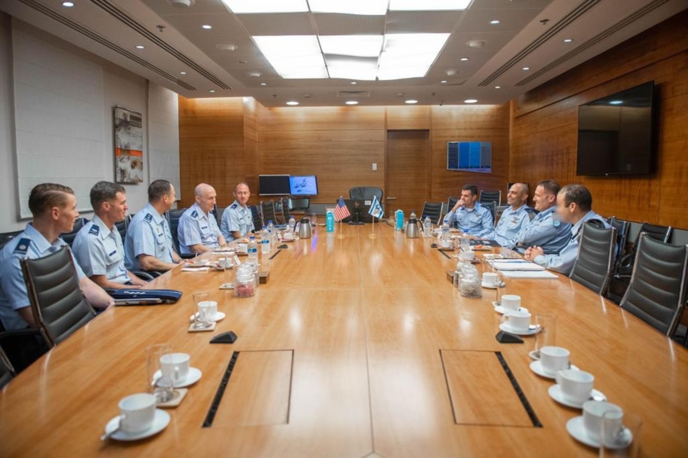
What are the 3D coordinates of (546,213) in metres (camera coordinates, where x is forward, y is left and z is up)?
(4.58, -1.92, 0.15)

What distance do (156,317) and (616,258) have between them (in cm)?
386

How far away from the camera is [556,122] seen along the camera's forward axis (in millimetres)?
7715

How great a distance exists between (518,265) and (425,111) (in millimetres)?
7453

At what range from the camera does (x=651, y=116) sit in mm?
5184

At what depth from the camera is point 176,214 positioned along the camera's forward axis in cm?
532

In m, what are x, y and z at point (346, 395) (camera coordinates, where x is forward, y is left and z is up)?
(1.38, -0.01, -0.48)

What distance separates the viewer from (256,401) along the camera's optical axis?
1.34 m

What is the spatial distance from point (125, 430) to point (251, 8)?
4324 millimetres

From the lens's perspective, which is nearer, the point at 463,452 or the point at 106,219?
the point at 463,452

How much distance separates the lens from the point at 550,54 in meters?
6.16

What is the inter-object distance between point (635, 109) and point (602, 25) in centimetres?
109

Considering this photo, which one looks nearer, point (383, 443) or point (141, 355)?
point (383, 443)

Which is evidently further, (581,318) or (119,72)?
(119,72)

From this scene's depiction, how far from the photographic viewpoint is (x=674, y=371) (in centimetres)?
152

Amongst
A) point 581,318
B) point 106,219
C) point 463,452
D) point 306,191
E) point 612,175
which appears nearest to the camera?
point 463,452

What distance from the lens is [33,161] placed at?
523cm

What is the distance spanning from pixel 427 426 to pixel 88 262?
262 centimetres

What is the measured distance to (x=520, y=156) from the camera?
9.39 m

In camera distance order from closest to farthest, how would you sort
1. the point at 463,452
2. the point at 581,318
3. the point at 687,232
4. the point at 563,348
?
the point at 463,452 → the point at 563,348 → the point at 581,318 → the point at 687,232

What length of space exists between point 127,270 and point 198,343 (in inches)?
88.1

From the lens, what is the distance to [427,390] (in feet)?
4.62

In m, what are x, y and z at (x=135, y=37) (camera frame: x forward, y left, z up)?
(5.38, 2.33, 2.13)
